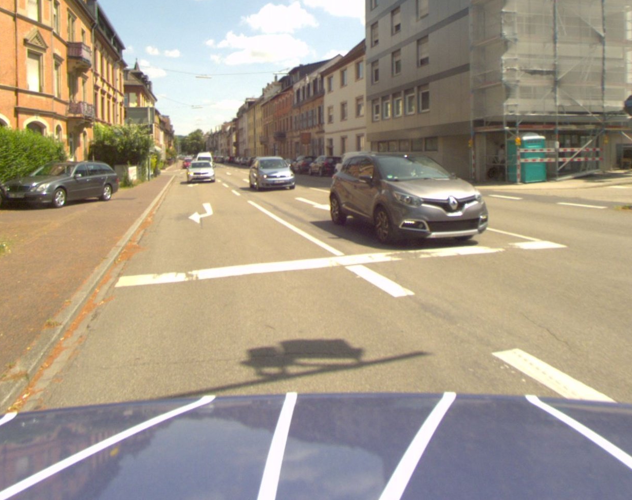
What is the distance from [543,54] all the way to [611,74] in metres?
3.11

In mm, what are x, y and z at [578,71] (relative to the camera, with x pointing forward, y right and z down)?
(20467, 11750, -7981)

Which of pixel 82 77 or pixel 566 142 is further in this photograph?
pixel 82 77

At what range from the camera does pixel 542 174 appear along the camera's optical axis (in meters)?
21.0

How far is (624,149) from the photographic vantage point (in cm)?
2447

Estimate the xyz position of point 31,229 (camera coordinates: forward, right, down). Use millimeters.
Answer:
(10535, -6572, -468)

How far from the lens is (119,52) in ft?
137

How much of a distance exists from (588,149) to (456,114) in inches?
239

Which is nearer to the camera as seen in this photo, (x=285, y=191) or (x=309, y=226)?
(x=309, y=226)

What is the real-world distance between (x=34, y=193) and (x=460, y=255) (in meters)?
12.3

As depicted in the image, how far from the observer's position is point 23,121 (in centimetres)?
1997

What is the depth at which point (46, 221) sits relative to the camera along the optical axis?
1197cm

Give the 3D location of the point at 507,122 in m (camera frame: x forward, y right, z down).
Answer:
(22.11, 9.13, -6.10)

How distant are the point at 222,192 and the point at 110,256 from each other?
1477 centimetres

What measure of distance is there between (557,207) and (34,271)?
13.2m

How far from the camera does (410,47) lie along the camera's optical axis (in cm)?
2734

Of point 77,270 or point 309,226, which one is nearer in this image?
point 77,270

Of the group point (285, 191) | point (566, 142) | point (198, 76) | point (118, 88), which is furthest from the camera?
point (118, 88)

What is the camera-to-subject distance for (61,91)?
77.7 ft

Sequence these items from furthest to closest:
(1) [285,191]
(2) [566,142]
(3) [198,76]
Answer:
(3) [198,76]
(2) [566,142]
(1) [285,191]

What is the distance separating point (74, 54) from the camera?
79.9ft

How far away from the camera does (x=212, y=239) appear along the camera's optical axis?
9.69 m

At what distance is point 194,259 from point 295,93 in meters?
54.9
